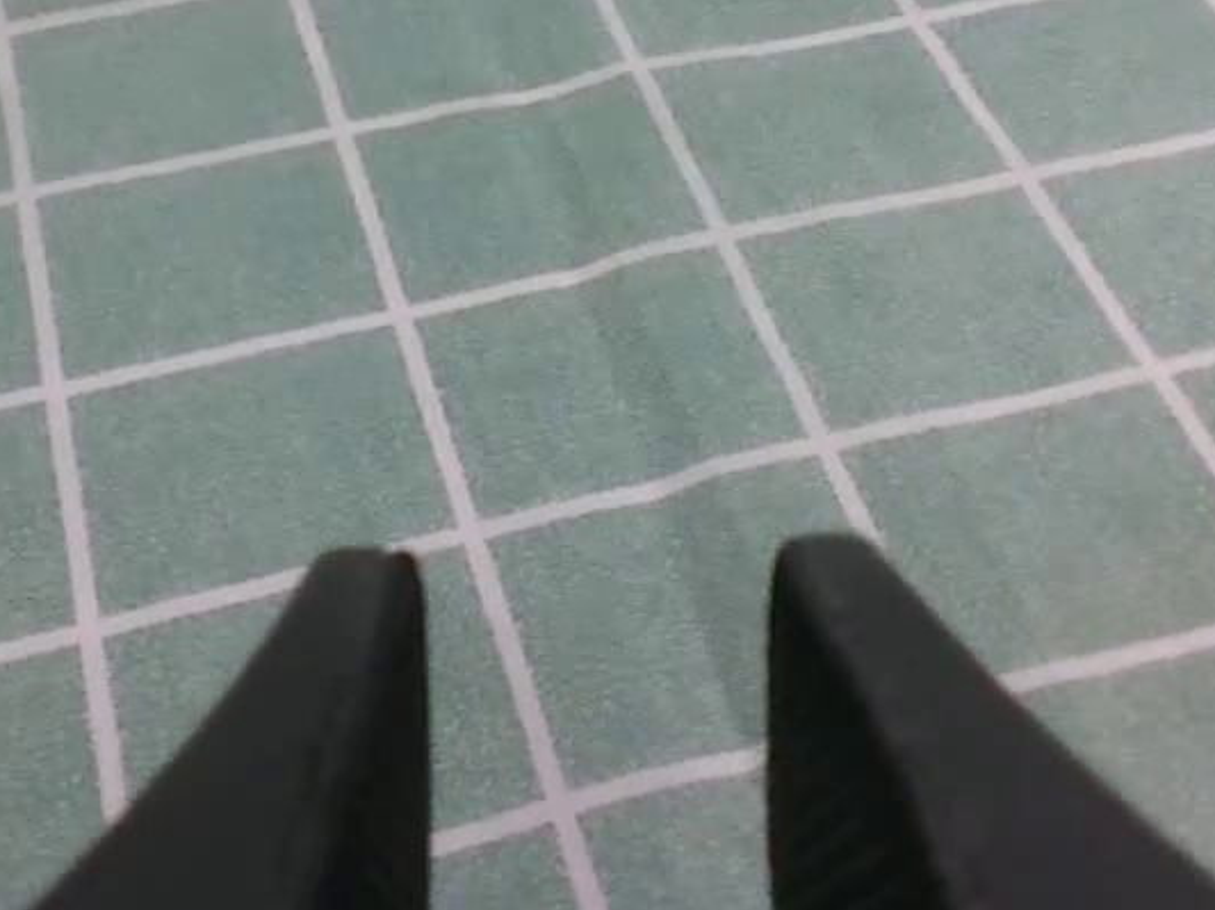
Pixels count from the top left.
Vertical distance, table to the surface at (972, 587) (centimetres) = 0.0
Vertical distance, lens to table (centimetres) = 21.6
